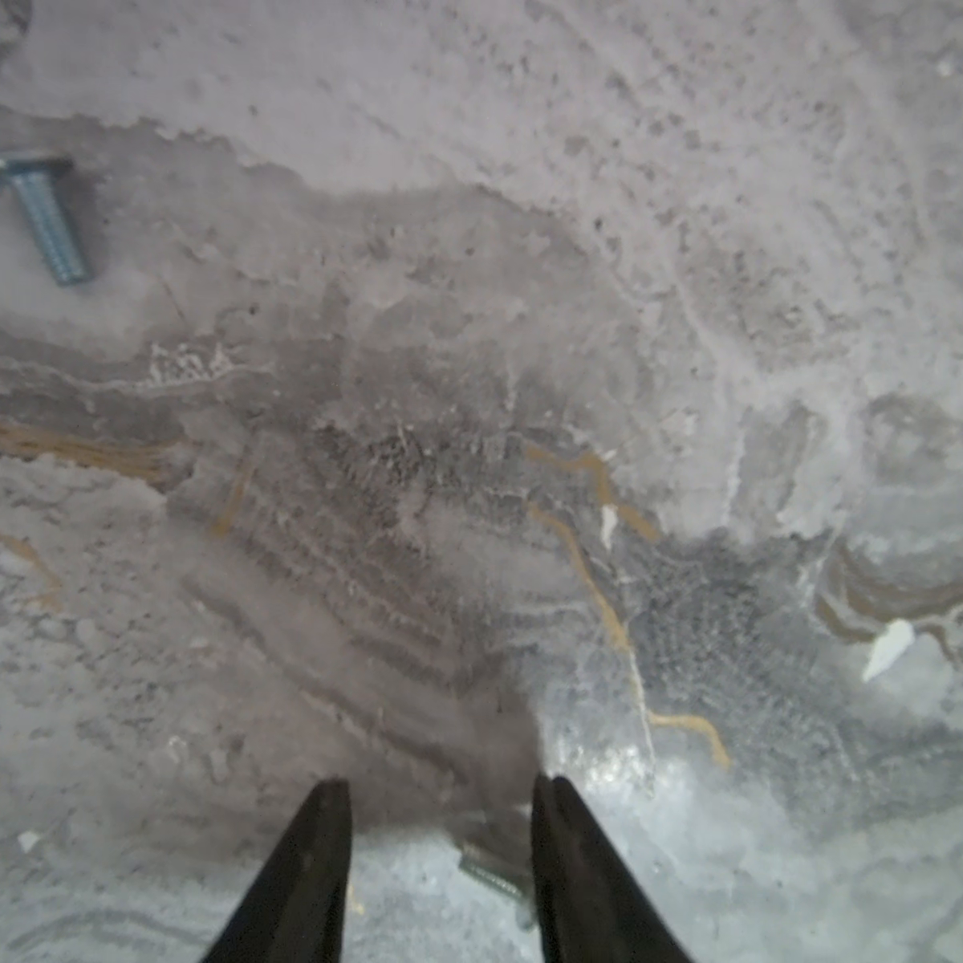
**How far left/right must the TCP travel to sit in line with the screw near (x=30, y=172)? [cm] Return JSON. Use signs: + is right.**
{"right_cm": -5.4}

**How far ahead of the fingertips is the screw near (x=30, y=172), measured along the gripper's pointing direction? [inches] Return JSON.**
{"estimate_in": 0.7}

